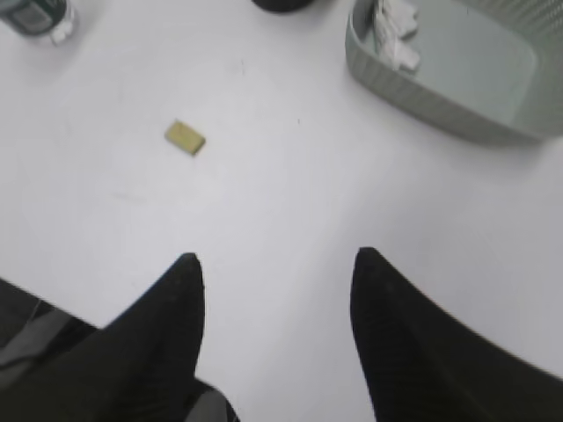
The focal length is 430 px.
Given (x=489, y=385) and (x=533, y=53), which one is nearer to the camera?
(x=489, y=385)

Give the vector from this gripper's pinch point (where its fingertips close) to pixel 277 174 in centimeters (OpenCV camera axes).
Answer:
(-0.4, -4.5, 28.9)

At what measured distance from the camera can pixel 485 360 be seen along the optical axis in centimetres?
7.0

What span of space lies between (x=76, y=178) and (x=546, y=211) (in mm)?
445

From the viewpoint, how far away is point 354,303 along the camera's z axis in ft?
0.39

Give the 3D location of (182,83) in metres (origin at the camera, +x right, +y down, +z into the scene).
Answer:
(-0.096, -0.106, 0.415)

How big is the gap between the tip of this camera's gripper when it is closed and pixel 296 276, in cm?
28.8

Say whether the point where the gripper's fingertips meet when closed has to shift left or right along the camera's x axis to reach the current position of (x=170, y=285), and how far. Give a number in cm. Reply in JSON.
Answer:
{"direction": "left", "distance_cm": 2.4}

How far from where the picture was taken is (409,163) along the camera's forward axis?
41.4 cm

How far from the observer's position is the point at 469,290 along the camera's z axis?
0.41 m

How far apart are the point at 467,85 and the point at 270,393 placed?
34.6 cm

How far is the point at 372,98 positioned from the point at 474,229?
157 millimetres

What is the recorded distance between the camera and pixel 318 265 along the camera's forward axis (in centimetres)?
40.5

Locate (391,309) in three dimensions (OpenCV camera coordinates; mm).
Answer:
(22, 23, 88)

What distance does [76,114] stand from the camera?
411 millimetres

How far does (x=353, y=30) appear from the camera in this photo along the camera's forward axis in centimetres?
33.5

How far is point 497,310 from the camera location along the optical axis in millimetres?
406

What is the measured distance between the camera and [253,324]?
401mm

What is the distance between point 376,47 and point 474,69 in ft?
0.33

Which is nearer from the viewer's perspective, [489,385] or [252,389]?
[489,385]

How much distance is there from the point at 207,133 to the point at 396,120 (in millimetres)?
182

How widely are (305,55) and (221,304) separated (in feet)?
0.82

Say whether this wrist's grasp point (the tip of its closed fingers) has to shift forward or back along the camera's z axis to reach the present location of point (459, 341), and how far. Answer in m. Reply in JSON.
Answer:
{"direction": "back", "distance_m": 0.045}

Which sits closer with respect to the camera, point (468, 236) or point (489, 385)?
point (489, 385)

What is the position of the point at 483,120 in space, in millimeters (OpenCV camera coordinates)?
(155, -57, 337)
